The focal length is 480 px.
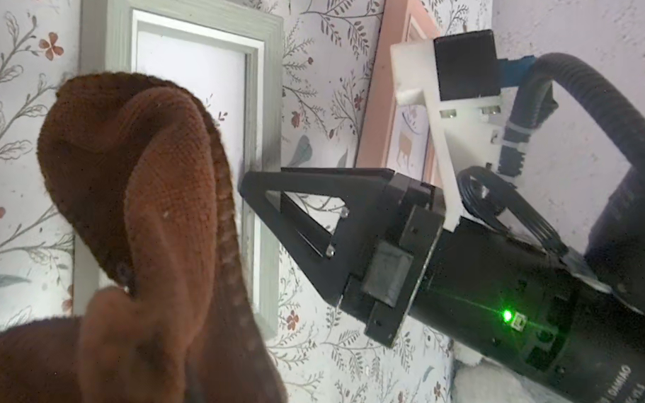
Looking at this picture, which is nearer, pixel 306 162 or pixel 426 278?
pixel 426 278

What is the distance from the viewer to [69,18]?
0.634 feet

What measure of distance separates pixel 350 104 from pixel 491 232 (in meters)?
0.178

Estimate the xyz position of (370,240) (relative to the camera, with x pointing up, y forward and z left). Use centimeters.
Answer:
(-1.7, 27.2, -2.0)

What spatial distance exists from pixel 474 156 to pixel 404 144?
0.200 m

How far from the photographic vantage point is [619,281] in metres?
0.256

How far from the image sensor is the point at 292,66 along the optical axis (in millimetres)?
348

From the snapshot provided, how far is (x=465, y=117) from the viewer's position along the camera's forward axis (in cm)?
26.3

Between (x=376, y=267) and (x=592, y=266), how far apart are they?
0.296 ft

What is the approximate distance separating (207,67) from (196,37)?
21 millimetres

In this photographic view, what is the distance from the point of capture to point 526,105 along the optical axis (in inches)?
9.60

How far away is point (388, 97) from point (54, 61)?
30.1cm

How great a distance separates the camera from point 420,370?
0.594 metres

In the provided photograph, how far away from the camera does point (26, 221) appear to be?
18.8 cm

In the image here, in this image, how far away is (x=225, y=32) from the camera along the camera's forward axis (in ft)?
0.880

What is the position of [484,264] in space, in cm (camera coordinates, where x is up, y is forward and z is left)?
(-2.5, 26.9, -6.9)

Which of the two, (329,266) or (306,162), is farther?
(306,162)

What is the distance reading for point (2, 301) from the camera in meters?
0.184

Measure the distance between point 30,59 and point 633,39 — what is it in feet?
2.413

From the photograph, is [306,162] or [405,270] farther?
[306,162]

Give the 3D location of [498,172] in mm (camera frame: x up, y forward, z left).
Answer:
(16, 276, -80)
